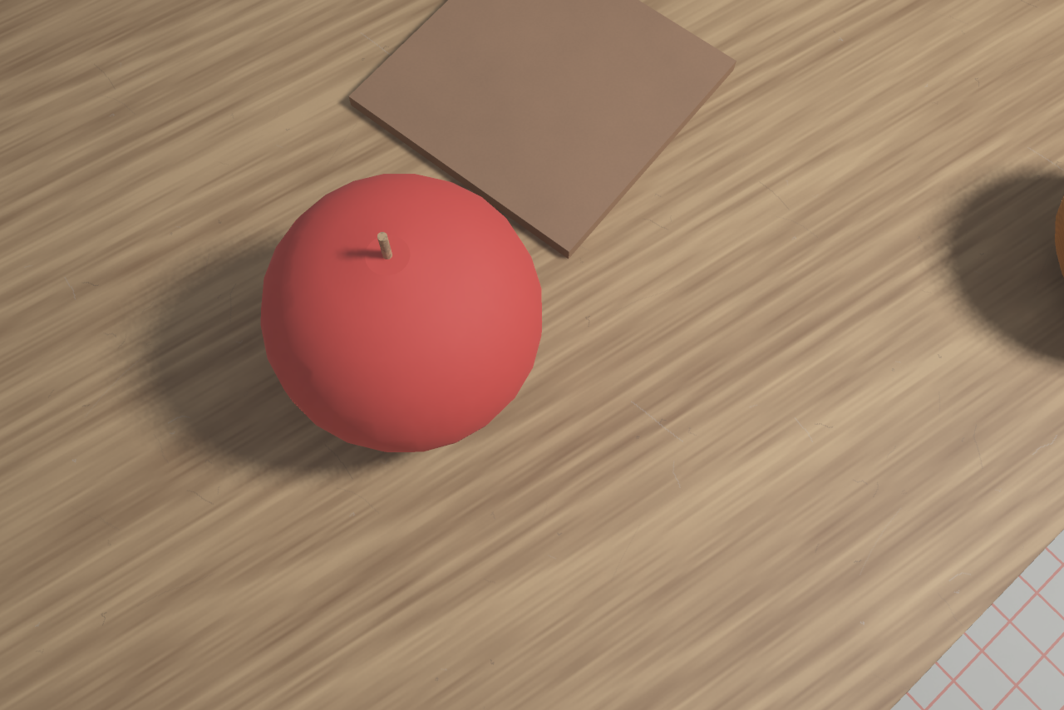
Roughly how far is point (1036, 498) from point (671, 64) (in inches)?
7.56

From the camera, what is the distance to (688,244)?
34.1 centimetres

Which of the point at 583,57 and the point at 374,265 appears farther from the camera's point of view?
the point at 583,57

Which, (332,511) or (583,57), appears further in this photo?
(583,57)

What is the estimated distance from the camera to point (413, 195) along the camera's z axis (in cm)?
26.7

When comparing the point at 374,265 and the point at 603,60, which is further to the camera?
the point at 603,60

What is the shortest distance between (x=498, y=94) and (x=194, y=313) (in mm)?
131

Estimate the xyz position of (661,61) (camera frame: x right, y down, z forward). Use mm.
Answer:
(47, -108, 363)

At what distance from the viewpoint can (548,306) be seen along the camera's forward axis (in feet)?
1.091

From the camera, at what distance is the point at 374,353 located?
0.828 feet

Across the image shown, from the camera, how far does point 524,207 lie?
0.340 metres

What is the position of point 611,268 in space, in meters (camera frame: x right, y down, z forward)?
(0.027, -0.030, 0.338)

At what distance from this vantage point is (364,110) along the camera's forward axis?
35.6 centimetres

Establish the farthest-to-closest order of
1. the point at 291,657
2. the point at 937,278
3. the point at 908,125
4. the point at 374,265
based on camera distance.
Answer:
the point at 908,125 → the point at 937,278 → the point at 291,657 → the point at 374,265

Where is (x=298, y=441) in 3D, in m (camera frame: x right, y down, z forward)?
(-0.074, 0.028, 0.315)

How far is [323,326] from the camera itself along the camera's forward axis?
25.5 centimetres

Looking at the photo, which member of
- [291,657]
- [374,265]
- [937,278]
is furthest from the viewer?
[937,278]

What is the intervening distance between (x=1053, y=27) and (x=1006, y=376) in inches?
5.80

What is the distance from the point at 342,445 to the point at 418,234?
88mm

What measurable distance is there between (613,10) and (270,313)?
0.186 metres

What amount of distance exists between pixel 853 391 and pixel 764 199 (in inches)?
2.94

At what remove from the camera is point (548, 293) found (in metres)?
0.334

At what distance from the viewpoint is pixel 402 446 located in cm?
27.6
